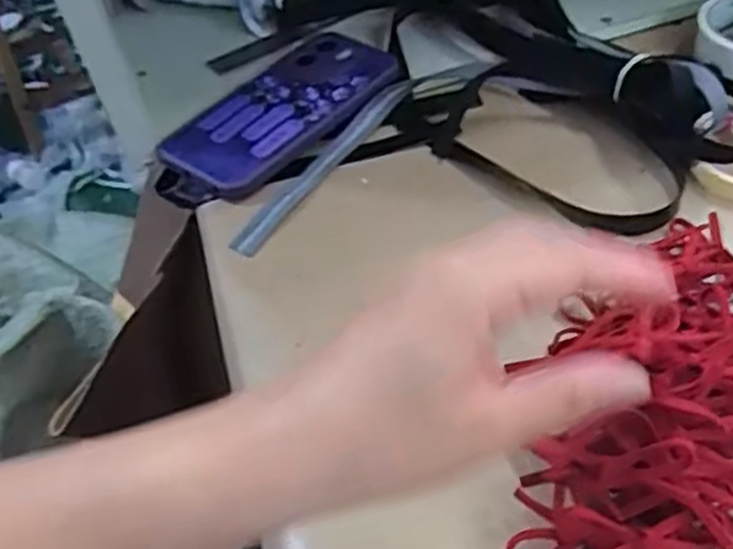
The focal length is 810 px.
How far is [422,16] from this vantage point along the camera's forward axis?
635 millimetres

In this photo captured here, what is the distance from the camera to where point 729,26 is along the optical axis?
1.907ft

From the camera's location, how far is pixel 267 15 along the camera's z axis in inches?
25.59

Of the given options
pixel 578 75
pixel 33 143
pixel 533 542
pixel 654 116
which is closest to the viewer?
pixel 533 542

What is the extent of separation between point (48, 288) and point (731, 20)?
2.189ft

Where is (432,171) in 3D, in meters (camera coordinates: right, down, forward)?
(0.046, -0.069, 0.547)

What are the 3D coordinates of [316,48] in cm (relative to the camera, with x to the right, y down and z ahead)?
(-3.2, -16.3, 61.1)

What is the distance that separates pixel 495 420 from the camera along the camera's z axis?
242mm

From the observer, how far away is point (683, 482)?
32.2cm

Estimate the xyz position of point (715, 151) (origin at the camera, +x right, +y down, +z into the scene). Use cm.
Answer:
(21.8, -7.8, 48.4)

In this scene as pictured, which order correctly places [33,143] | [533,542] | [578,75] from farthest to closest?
[33,143] → [578,75] → [533,542]

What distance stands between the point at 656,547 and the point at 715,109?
29.0cm

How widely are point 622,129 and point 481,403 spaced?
1.139 feet

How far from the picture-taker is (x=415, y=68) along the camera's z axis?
0.58 m

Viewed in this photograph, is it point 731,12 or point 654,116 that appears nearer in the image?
point 654,116

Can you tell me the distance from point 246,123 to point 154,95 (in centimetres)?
11.9

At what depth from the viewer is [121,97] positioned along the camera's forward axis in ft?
1.69

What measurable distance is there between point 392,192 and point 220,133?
4.49 inches

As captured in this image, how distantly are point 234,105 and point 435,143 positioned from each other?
0.434ft

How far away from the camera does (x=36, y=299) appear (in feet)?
2.81

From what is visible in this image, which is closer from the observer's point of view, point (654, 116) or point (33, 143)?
point (654, 116)

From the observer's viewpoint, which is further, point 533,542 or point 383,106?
point 383,106

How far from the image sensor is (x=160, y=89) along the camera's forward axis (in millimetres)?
634
